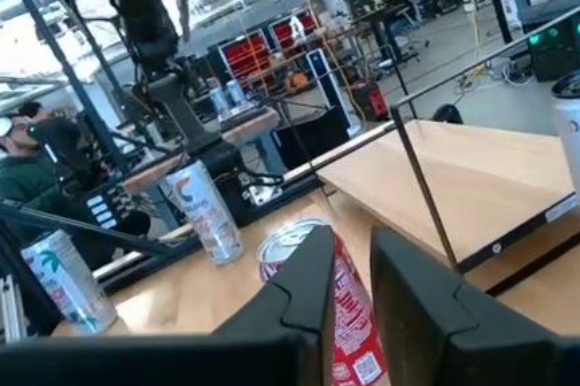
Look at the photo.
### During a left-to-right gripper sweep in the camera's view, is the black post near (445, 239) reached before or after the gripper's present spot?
after

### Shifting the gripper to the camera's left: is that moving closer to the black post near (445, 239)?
no

